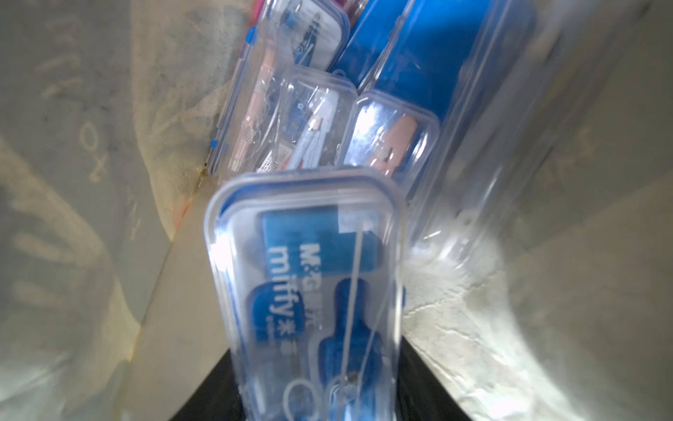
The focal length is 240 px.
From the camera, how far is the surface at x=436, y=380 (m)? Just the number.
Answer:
0.071
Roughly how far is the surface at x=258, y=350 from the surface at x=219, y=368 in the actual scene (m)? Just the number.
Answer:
0.019
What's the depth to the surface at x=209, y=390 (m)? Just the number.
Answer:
0.064
